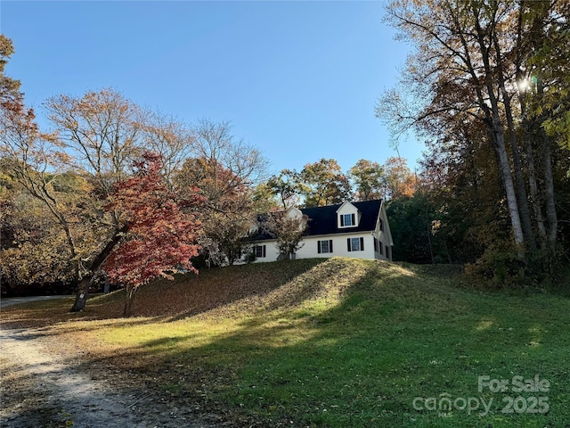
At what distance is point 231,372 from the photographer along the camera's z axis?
6199 mm

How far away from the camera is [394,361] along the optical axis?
6426mm

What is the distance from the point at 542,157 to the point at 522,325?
37.3ft

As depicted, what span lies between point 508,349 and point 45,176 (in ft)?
59.4

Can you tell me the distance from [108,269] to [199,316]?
440 centimetres

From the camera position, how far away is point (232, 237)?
23.2 m

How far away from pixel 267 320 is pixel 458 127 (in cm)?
1453

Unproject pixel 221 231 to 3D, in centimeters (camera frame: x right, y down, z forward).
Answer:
(-353, 96, 1977)

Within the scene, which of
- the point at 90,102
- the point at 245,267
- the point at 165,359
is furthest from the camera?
the point at 245,267

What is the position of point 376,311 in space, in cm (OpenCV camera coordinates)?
(309, 331, 1210)

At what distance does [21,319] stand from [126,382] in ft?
44.3

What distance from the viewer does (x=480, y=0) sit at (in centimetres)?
473

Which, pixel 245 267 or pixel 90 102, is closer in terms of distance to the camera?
pixel 90 102

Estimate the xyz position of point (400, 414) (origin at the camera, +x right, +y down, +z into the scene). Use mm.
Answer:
(1312, 2275, 4062)

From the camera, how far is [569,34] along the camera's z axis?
3969 millimetres

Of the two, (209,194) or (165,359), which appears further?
(209,194)

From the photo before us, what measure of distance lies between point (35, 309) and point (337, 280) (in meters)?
16.6

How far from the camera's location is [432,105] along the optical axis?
696 inches

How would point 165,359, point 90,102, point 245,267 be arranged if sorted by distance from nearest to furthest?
point 165,359 → point 90,102 → point 245,267

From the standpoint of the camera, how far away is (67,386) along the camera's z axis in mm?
5656

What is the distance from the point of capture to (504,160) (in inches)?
640

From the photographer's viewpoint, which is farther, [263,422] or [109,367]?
[109,367]

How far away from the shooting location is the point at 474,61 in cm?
1733
